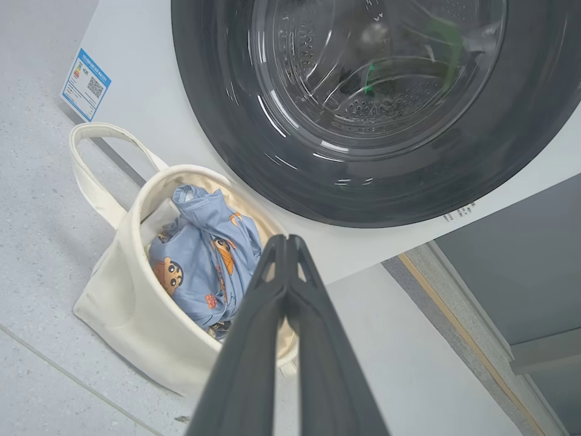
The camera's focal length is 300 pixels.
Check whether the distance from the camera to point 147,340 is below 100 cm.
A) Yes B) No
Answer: A
